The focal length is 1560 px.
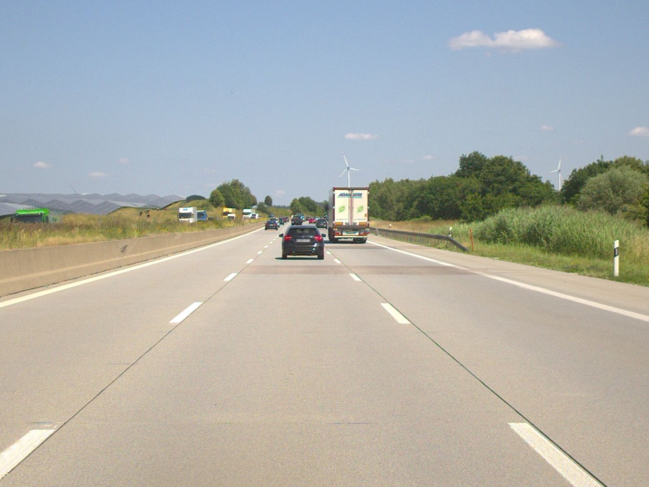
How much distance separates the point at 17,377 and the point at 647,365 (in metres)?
6.62

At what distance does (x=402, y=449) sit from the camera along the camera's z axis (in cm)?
1054

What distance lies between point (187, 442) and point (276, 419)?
1.48 meters

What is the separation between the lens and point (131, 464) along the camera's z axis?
9.76 m

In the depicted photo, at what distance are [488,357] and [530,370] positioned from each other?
1589 mm

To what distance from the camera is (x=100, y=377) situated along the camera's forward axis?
1513 centimetres

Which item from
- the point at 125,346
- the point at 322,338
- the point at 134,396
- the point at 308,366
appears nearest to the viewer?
the point at 134,396

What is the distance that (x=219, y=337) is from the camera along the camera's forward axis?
20479 millimetres

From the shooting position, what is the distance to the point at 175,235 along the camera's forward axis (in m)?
71.2

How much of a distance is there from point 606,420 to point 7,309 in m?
15.9

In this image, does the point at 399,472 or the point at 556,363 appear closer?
the point at 399,472

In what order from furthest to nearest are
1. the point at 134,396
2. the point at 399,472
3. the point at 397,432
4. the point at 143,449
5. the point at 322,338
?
the point at 322,338, the point at 134,396, the point at 397,432, the point at 143,449, the point at 399,472

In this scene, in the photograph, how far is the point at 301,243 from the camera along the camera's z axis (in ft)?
208

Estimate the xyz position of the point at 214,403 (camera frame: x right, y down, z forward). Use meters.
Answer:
(-0.93, 1.34, 13.19)

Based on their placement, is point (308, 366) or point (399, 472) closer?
point (399, 472)

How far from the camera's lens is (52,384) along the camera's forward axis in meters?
14.5

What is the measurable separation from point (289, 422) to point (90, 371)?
4.44 m

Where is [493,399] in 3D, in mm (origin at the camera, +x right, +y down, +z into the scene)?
(1472, 1345, 13555)

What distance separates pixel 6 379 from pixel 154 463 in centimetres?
534

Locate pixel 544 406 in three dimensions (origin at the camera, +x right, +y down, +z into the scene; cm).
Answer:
(182, 134, 1292)

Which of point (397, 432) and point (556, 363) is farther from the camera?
point (556, 363)

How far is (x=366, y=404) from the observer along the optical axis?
525 inches

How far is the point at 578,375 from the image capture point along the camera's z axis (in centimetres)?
1553
